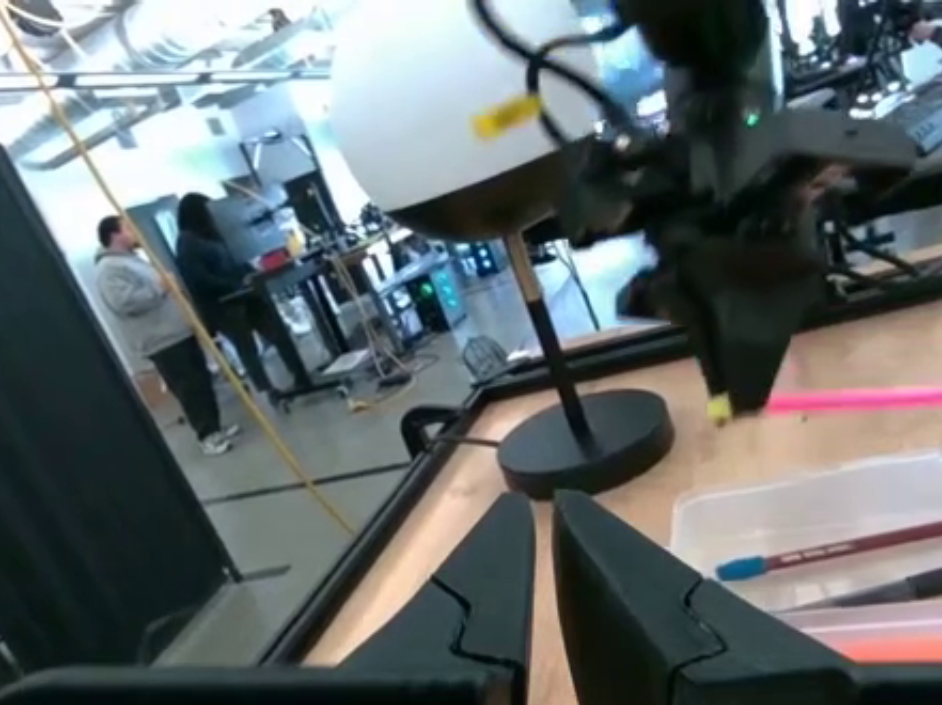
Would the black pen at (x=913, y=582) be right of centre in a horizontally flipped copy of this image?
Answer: No.
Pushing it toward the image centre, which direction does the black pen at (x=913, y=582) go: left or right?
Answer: Left.
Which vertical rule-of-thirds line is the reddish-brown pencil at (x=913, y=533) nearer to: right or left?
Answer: Right.
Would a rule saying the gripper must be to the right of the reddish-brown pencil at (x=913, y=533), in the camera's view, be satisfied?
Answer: No.
